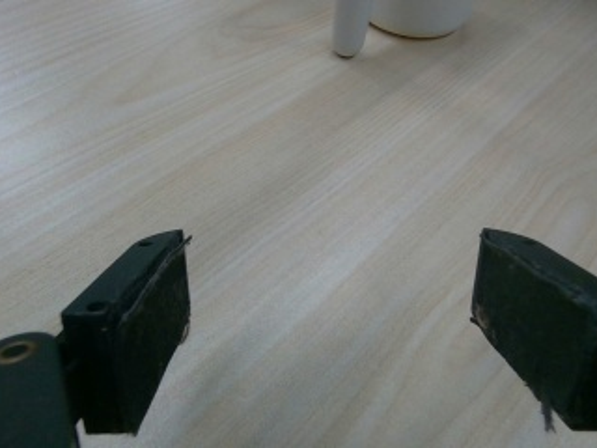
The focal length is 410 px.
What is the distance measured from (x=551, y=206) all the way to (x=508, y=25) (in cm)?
15.0

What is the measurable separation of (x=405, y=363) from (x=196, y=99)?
5.82 inches

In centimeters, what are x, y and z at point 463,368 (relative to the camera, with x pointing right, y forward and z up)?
(5.2, 12.6, -4.5)

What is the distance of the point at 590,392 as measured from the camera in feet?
0.21

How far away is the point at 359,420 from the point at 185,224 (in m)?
0.09

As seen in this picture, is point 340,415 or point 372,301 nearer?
point 340,415

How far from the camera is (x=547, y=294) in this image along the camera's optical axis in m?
0.07

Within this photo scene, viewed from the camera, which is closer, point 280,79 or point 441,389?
point 441,389

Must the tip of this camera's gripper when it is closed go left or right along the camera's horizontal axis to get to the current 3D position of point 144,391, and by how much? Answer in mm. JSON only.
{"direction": "left", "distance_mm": 38}

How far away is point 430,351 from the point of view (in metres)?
0.13

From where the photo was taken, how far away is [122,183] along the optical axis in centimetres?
16.1

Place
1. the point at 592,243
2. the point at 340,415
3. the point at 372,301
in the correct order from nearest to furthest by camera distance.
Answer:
the point at 340,415 < the point at 372,301 < the point at 592,243

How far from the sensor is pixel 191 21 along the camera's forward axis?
0.23 metres

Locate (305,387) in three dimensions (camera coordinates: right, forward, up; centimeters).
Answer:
(0.2, 12.1, -4.9)

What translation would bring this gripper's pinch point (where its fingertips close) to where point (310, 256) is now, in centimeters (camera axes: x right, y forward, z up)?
(-0.6, 3.4, -0.4)

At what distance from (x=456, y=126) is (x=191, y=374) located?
0.16 metres

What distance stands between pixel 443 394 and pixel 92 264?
0.12 m

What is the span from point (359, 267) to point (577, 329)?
0.08 m

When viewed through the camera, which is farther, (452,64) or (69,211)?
(452,64)

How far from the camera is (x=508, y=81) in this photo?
0.22m

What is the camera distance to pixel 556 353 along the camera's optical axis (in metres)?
0.07

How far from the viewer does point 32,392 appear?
54 mm

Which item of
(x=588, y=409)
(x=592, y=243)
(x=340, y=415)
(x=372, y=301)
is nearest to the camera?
(x=588, y=409)

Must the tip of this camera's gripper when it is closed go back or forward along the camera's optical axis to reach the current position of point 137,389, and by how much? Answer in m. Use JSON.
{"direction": "back", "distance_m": 0.042}

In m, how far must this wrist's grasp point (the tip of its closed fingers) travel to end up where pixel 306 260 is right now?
0.03

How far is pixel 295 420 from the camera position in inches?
4.53

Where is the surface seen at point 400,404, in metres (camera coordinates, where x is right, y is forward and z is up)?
(0.030, 0.119, -0.053)
